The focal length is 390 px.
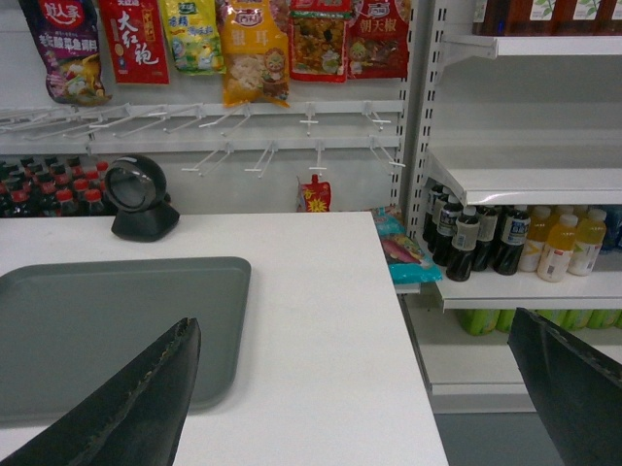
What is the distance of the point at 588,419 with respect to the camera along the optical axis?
0.077m

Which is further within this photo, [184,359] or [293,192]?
[293,192]

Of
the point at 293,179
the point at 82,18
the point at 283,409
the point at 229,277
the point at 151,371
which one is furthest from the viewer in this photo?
the point at 293,179

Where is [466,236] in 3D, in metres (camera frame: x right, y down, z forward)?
(0.370, -0.008, 0.973)

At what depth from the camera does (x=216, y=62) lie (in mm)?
953

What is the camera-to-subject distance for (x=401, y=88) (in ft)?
3.427

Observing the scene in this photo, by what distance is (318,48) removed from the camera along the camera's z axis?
95.4 cm

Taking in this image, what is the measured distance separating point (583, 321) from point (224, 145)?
1.194m

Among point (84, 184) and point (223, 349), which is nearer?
point (223, 349)

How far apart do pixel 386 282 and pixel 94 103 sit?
2.948 feet

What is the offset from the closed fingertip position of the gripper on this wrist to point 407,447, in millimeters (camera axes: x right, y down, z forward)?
(68, 158, 237)

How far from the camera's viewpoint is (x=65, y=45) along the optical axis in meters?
0.919

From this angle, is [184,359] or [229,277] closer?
[184,359]

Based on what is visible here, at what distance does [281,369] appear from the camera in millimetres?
411

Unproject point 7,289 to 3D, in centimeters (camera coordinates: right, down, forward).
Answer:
(-42.7, 6.9, 53.1)

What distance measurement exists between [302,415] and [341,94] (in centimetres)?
87.8

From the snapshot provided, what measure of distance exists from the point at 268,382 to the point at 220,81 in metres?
0.858

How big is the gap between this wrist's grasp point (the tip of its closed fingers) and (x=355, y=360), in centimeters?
34.1

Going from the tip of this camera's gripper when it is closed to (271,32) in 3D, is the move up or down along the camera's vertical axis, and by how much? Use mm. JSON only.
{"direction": "up", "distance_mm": 512}

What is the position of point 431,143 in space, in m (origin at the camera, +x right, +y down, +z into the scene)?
(0.322, -0.278, 1.119)

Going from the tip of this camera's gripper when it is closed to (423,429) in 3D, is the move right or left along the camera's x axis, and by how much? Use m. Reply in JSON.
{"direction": "right", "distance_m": 0.086}

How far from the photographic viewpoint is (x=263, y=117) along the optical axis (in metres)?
1.066

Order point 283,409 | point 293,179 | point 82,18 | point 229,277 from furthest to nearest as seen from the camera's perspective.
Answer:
1. point 293,179
2. point 82,18
3. point 229,277
4. point 283,409

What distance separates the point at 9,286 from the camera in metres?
0.536

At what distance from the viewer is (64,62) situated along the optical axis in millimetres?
937

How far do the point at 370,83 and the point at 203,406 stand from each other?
91.4 cm

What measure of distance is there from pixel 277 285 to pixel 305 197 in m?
0.629
